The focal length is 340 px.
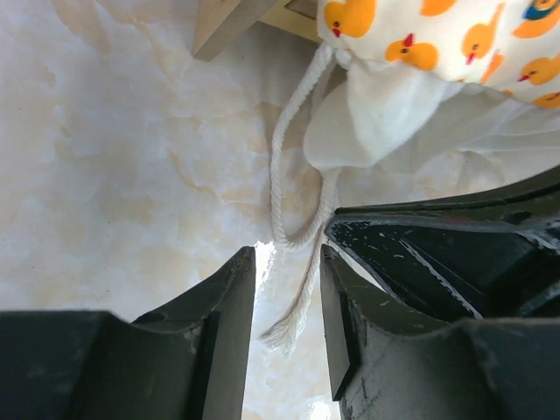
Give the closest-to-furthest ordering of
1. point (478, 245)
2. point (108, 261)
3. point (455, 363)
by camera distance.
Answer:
point (455, 363) → point (478, 245) → point (108, 261)

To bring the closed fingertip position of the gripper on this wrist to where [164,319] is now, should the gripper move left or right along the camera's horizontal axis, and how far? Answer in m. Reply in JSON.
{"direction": "left", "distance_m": 0.026}

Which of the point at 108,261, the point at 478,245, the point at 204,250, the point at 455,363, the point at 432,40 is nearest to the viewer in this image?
the point at 455,363

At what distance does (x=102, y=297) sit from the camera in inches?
7.29

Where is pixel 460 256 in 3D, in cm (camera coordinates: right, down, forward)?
(7.2, 1.9, 13.9)

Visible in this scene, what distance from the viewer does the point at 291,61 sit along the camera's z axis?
203mm

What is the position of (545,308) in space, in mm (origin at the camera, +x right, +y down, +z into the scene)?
(90, 34, 116)

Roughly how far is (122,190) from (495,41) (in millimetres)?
173

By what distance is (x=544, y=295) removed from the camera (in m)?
0.12

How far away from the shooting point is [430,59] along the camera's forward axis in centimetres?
10.3

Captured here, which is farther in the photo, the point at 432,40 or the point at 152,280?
the point at 152,280

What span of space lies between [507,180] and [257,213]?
0.23 m

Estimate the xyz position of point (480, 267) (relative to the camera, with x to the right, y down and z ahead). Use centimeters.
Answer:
(7.9, 2.3, 13.6)

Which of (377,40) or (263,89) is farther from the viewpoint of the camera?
(263,89)

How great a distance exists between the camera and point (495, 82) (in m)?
0.12

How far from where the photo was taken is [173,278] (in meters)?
0.20

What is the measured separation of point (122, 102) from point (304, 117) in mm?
103

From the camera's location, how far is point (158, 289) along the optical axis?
0.645 ft

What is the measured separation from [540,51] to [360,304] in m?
0.10

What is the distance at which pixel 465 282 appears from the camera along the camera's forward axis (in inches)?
5.56

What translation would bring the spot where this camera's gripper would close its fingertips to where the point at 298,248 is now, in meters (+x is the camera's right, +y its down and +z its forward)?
(0.009, 0.006, 0.080)

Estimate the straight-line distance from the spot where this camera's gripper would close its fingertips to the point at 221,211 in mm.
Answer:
69

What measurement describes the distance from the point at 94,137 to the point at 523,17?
0.18 meters

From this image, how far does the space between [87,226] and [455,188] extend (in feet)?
0.86

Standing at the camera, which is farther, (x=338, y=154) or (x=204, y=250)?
(x=204, y=250)

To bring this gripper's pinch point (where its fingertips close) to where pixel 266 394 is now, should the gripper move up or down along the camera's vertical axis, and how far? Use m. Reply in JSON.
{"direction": "down", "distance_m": 0.111}

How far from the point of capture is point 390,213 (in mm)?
153
